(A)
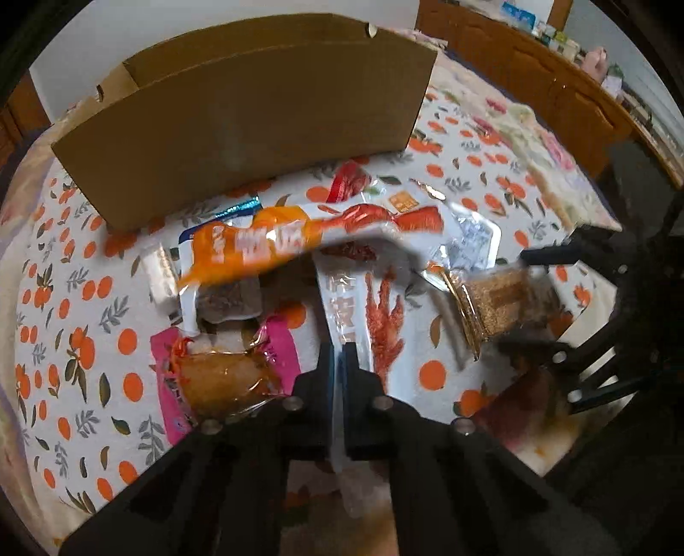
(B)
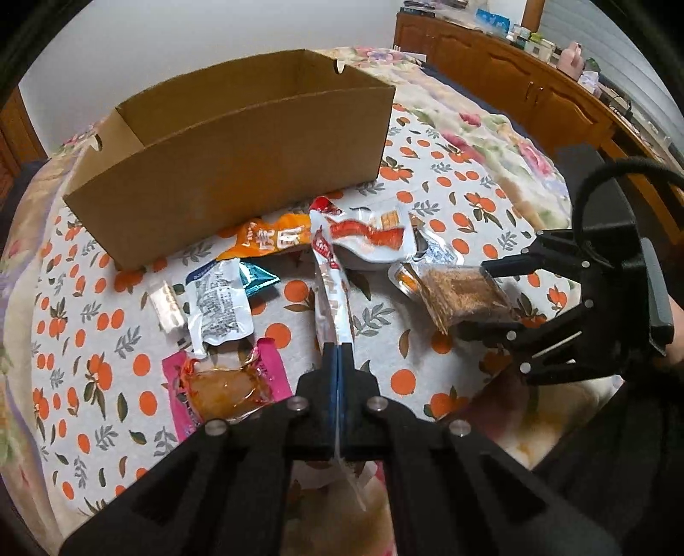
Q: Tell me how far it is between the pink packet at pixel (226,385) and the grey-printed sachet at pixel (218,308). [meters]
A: 0.064
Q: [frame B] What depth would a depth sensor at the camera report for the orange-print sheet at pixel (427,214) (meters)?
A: 0.282
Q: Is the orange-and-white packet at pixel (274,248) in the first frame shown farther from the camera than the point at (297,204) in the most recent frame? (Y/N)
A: N
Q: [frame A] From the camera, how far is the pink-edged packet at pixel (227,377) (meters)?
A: 0.121
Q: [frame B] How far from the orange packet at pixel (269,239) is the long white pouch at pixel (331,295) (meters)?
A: 0.102
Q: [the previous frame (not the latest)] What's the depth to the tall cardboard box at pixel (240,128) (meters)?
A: 0.158
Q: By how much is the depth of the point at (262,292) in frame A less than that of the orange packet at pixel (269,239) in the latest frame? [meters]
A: 0.046
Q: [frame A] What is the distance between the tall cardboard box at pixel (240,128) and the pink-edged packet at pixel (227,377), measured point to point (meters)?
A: 0.166
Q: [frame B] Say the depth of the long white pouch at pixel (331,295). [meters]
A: 0.151
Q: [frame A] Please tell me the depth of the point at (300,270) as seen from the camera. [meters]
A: 0.187
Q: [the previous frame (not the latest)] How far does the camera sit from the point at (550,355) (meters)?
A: 0.120
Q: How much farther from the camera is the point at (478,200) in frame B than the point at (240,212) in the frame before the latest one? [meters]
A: 0.111
